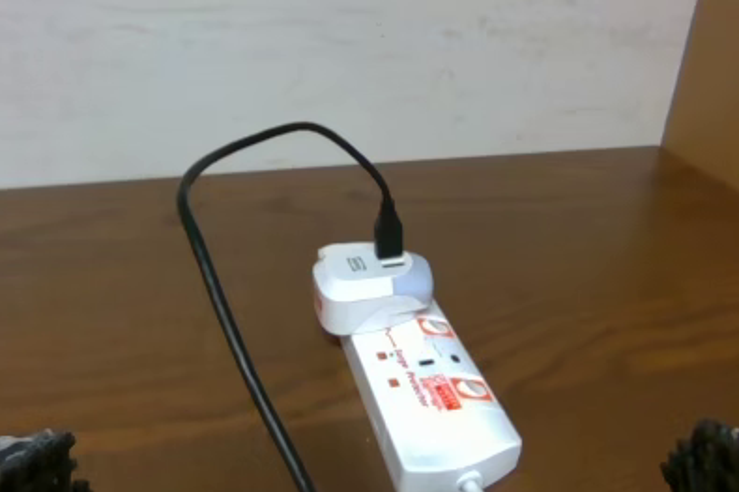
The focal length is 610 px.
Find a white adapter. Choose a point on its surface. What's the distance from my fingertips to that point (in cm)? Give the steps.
Where the fingertips would meet: pixel (359, 487), depth: about 9.5 cm
White adapter: pixel (369, 289), depth: about 34.9 cm
Forward = object depth - fingertip depth = 34.9 - 9.5 = 25.4 cm
Right of the fingertips: about 0.5 cm
Down from the fingertips: about -2.1 cm
Straight-line distance = sqrt(forward^2 + right^2 + down^2) = sqrt(25.4^2 + 0.5^2 + (-2.1)^2) = 25.5 cm
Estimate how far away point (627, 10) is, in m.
0.63
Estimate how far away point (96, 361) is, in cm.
36.6
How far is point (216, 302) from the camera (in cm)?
40.1
